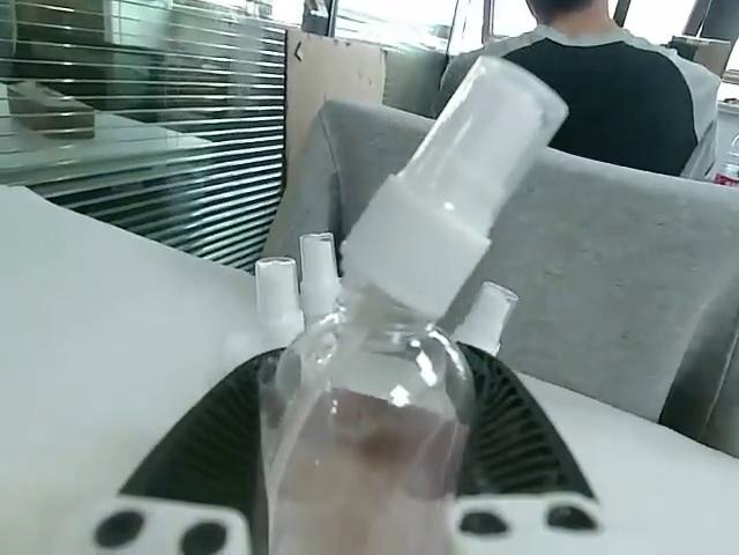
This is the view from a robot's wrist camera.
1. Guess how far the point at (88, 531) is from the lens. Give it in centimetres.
Around 7.1 centimetres.
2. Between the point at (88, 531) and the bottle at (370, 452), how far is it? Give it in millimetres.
Roughly 50 millimetres.
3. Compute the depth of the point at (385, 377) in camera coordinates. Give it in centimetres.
Depth: 10.3 centimetres.
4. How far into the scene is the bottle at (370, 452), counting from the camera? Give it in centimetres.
I'd say 10.5 centimetres.
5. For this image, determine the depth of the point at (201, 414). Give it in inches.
I'd estimate 3.9 inches.
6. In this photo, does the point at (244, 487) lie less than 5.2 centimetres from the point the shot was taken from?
no
